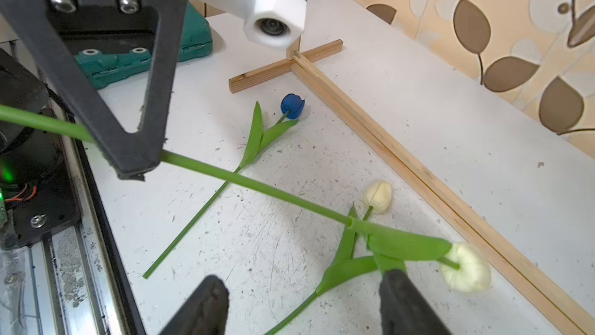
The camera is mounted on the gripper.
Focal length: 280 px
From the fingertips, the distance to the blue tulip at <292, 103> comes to 0.40 m.
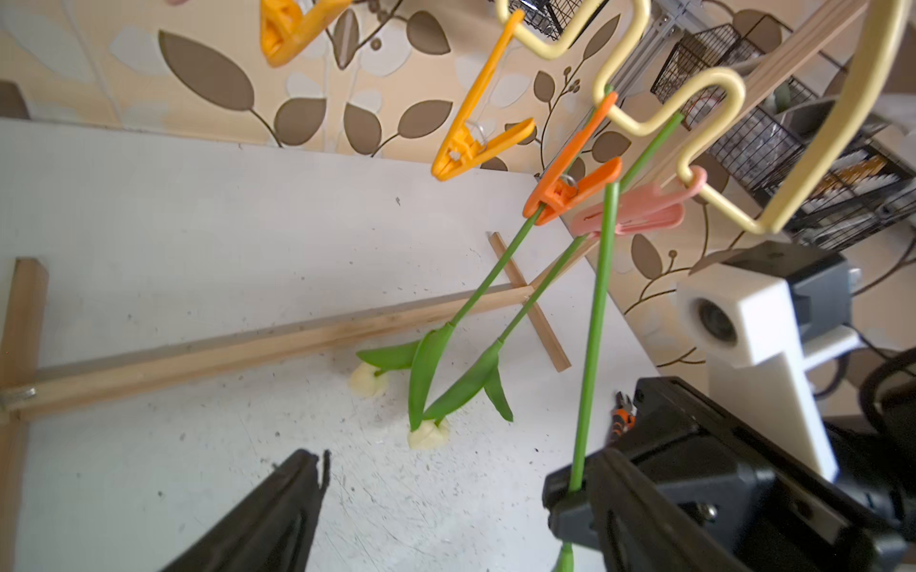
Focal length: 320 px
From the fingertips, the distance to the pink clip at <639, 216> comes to 0.15 m.
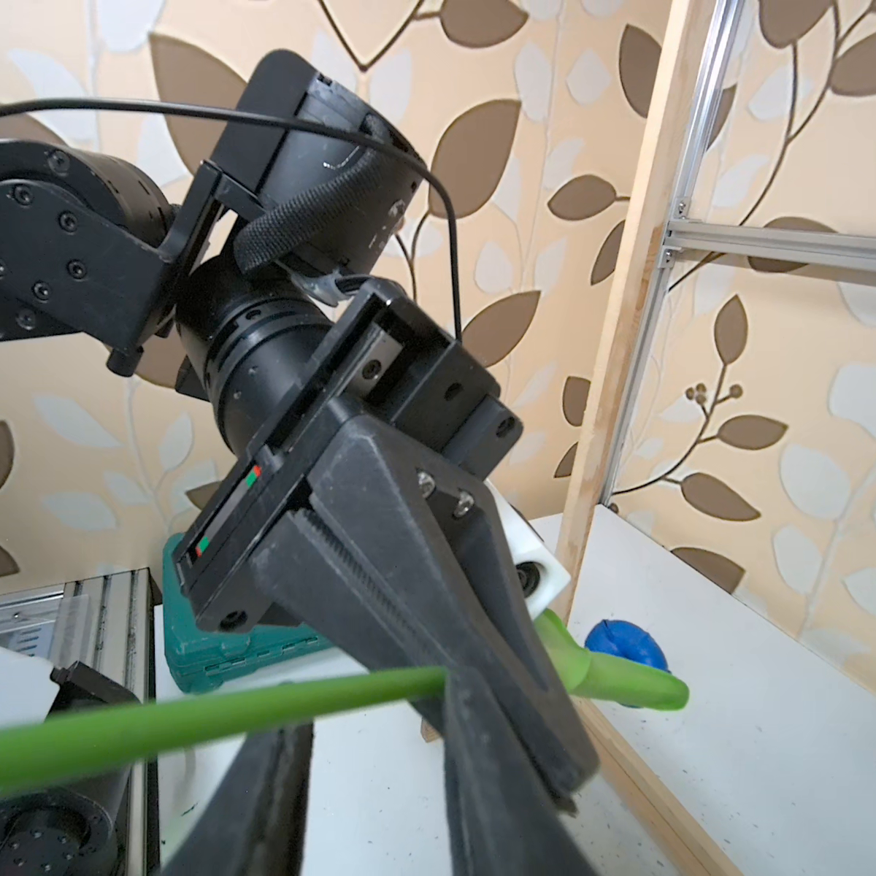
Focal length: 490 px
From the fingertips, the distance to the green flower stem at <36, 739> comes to 0.06 m.
